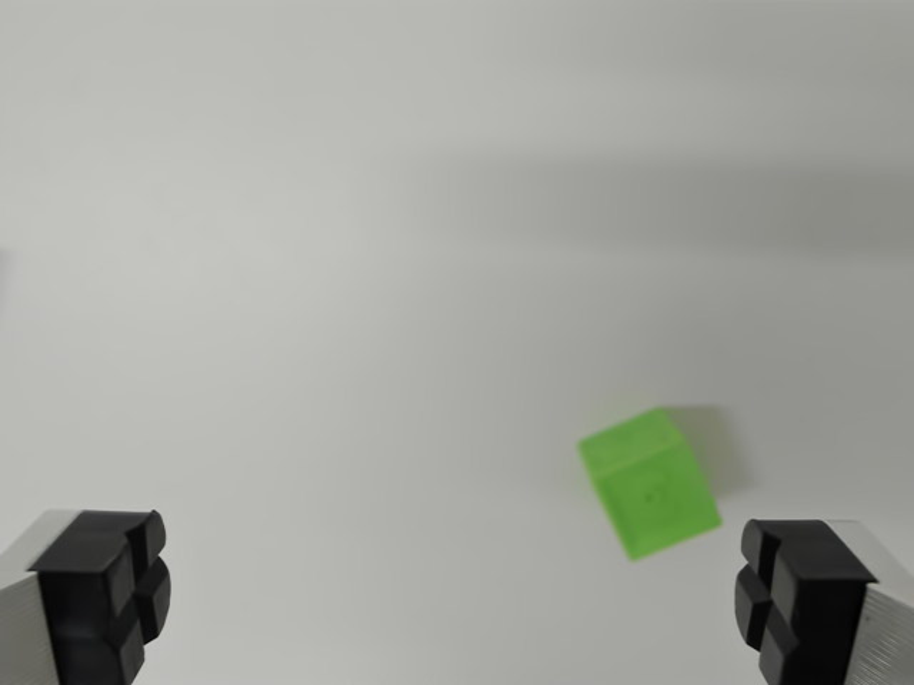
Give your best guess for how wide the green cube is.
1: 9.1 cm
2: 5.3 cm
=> 2
